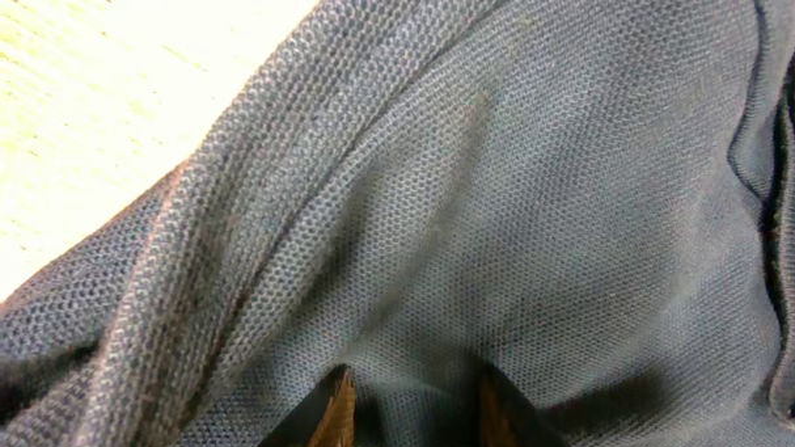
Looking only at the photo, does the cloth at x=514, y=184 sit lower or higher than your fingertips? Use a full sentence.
In the photo, the cloth at x=514, y=184 appears higher than the fingertips.
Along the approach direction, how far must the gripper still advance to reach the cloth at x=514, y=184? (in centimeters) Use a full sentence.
For the fingertips to be even with the cloth at x=514, y=184, the arm must advance 1.5 centimeters.
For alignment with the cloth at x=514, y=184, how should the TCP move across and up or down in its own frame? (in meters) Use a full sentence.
The alignment correction needed for the cloth at x=514, y=184 in gripper coordinates is 0.021 meters to the right and 0.043 meters up.
